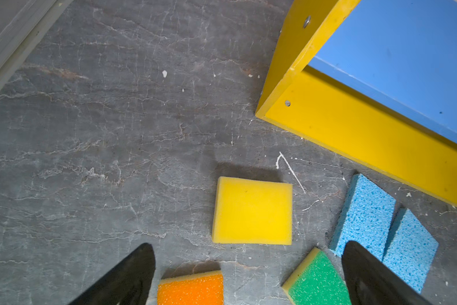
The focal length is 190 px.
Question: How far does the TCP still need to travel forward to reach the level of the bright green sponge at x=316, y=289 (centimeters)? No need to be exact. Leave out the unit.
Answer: 8

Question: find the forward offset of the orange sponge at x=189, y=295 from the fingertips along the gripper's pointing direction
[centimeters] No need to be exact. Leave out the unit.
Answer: 6

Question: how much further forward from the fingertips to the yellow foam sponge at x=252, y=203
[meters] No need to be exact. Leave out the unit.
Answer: 0.12

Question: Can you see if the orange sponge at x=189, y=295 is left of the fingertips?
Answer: Yes.

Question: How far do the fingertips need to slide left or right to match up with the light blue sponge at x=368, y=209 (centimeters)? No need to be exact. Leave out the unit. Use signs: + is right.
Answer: 19

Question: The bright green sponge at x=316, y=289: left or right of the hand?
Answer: right

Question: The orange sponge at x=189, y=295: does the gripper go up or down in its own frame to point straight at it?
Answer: down

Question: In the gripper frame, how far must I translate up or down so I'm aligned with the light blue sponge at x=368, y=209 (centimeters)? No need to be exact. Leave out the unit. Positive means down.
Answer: 13

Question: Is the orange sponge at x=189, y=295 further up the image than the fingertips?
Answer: No.

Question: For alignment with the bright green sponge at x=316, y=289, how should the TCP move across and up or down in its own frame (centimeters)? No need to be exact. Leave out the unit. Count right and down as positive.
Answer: 9, 17

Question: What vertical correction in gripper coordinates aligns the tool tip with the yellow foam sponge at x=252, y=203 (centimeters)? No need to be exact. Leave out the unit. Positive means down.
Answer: 8

